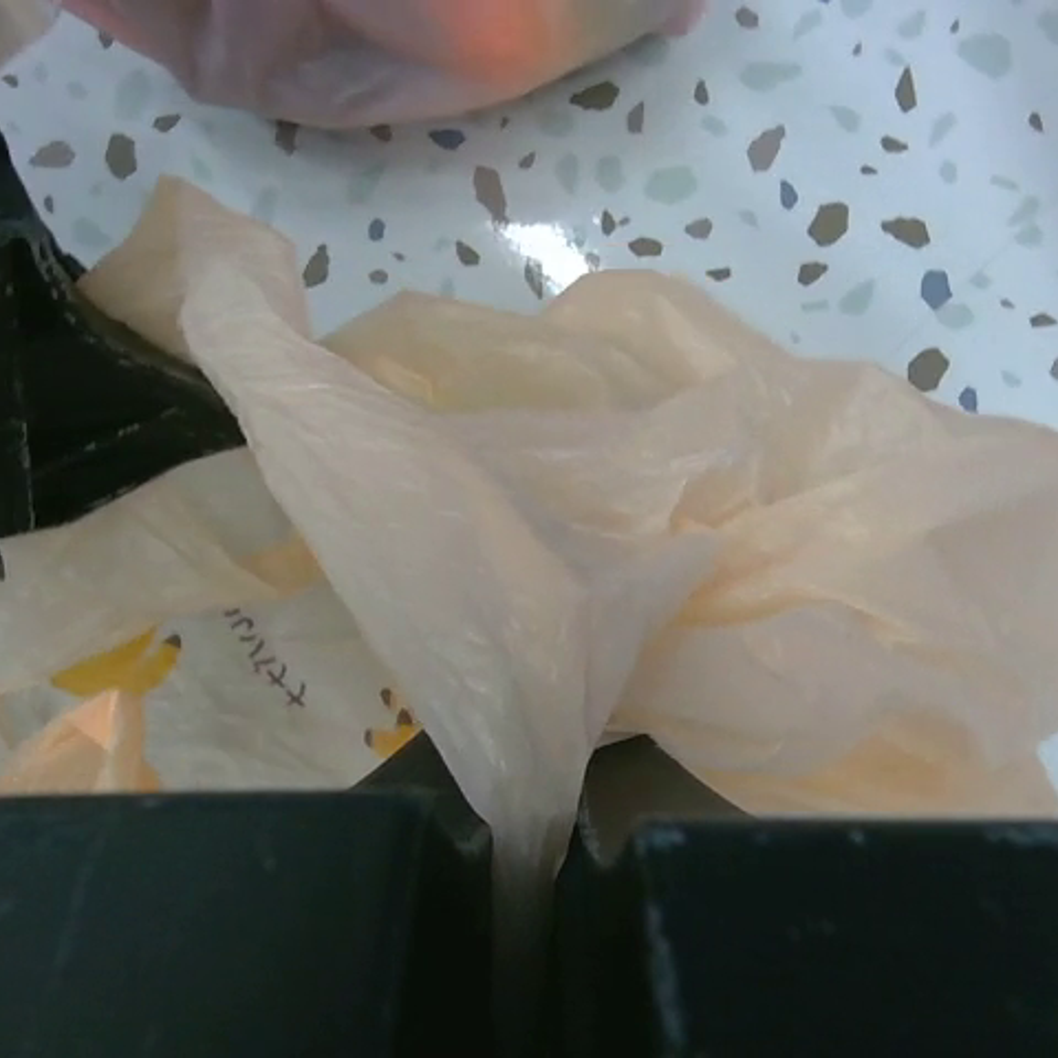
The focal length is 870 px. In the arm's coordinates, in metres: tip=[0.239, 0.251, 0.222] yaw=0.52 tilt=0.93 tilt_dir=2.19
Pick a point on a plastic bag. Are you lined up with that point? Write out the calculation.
Plastic bag: pixel (331, 65)
Going straight down, the gripper lands at: (612, 608)
Offset right in the picture ≈ -0.098 m
Offset up in the picture ≈ 0.199 m
Picture right, in the arm's axes = (cos(yaw), sin(yaw)) = (cos(0.52), sin(0.52)) = (0.868, 0.497)
Picture up, in the arm's axes = (-sin(yaw), cos(yaw)) = (-0.497, 0.868)
Move = offset right · picture right + offset up · picture up = -0.098 · (0.868, 0.497) + 0.199 · (-0.497, 0.868) = (-0.184, 0.124) m
Target = tip + move = (0.239, 0.251) + (-0.184, 0.124) = (0.055, 0.375) m
Distance to move = √((-0.184)² + 0.124²) = 0.222 m
Lined up (within 0.02 m)? 0.222 ≥ 0.02, so no
